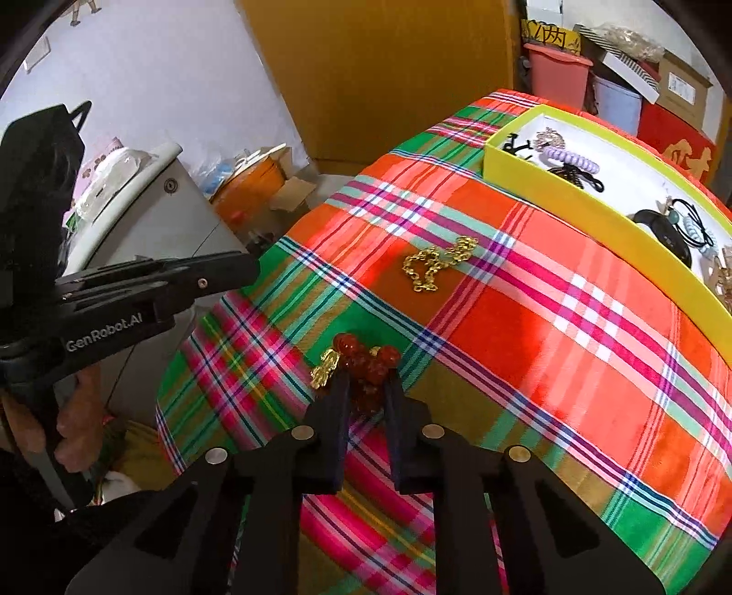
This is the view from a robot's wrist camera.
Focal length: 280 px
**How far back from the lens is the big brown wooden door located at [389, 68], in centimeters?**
56.6 centimeters

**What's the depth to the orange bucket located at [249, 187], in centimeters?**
67.4 centimeters

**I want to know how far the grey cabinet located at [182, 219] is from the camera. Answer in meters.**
0.341 meters

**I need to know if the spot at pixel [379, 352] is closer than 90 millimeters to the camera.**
No

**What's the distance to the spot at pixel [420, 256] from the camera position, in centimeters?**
16.7 centimeters

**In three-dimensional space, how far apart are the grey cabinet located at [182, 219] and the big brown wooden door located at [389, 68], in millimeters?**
666 millimeters

